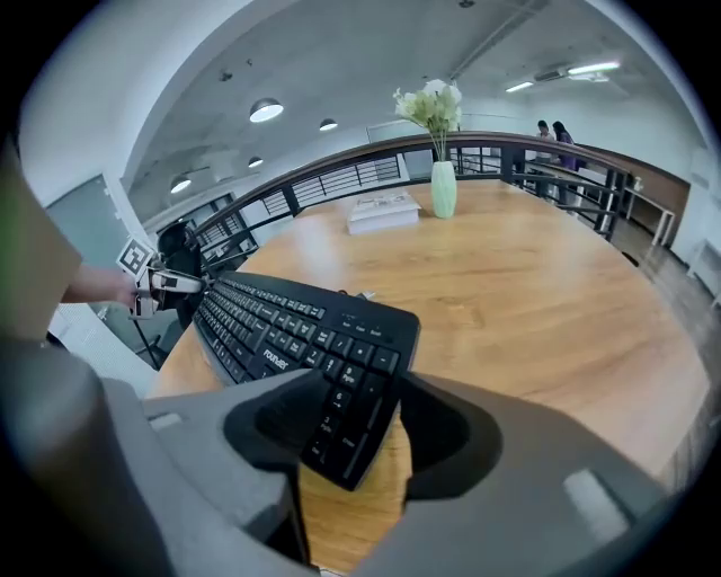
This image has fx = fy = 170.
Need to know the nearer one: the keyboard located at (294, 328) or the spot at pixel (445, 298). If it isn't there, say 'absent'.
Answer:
The keyboard located at (294, 328), by the look of it.
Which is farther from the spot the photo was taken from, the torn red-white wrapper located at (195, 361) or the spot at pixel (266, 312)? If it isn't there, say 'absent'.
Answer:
absent
